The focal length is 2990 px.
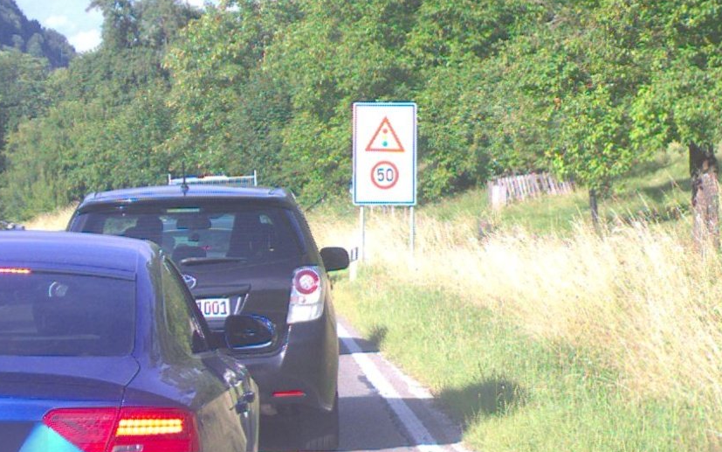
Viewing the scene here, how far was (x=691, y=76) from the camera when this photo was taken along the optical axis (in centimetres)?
3213

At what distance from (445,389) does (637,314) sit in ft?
5.73

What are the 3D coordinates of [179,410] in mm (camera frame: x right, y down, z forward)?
(-513, 517, 8442)

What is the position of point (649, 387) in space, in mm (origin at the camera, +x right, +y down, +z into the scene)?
(1873, 1044, 19493)

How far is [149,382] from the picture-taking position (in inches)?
335

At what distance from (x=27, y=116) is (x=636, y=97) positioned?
3418 cm

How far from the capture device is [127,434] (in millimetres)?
8444

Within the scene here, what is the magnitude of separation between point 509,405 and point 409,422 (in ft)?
2.26

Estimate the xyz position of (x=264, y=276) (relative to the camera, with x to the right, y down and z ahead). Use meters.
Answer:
(-0.56, 0.29, 17.19)

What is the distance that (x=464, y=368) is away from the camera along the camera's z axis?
24.9 meters

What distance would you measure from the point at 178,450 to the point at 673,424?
8795mm

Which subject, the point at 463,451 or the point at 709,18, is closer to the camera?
the point at 463,451

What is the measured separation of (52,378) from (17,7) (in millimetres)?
61516

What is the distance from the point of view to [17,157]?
69.6 m

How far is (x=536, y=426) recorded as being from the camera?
18181 millimetres

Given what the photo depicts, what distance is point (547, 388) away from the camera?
68.6ft

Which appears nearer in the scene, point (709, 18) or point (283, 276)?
point (283, 276)

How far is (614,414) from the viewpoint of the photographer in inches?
709

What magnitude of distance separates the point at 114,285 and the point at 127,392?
306mm

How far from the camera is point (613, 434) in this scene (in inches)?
658
